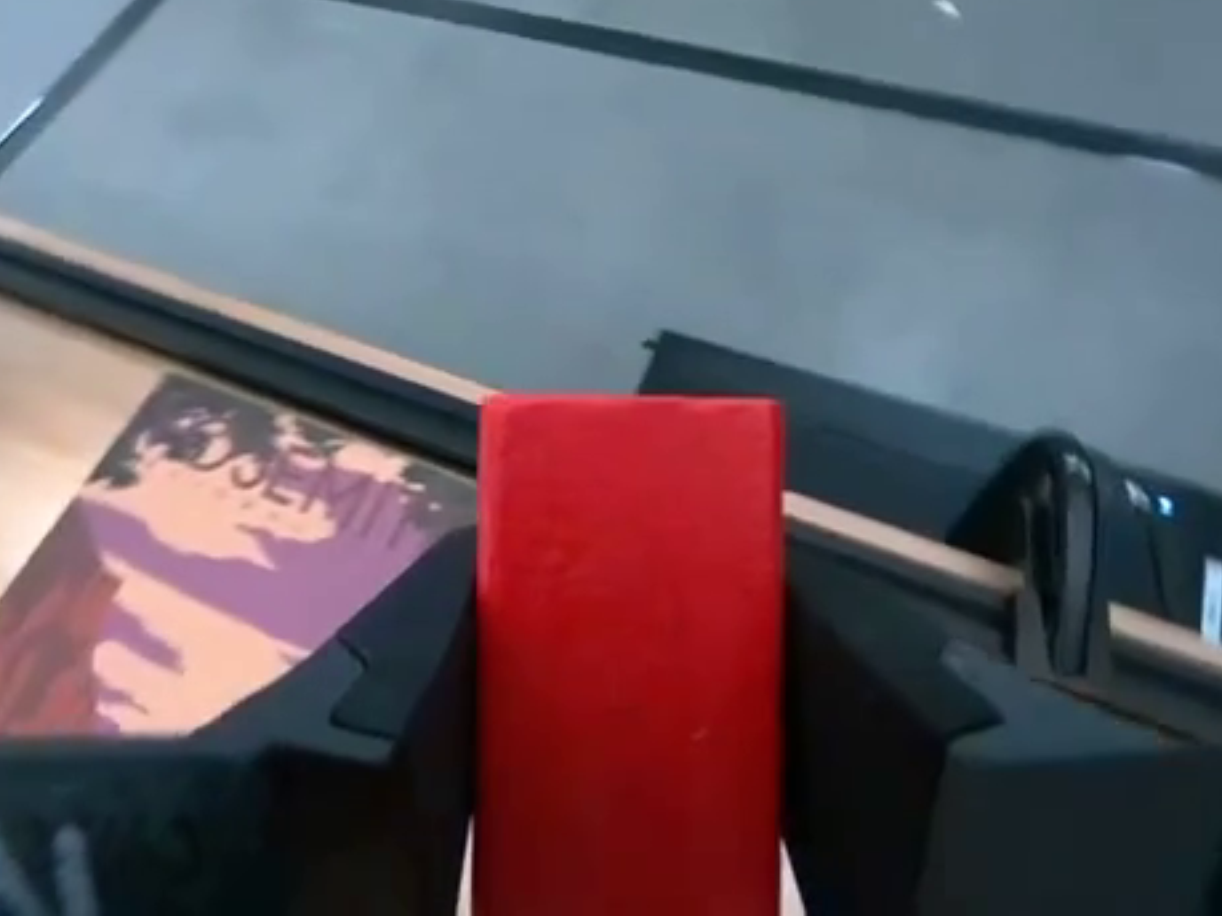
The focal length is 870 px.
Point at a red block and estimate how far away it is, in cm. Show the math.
Location: (629, 480)
Endpoints: (479, 655), (780, 658)
Size in pixels = √((780 − 479)² + (658 − 655)²) = 301 px
Physical size ≈ 2.9 cm
Depth = focal length × physical size ÷ size in pixels = 870 × 2.9 ÷ 301 = 8.4 cm
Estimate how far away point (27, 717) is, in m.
0.278
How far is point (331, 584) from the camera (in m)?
0.290
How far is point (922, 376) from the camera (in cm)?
116.9
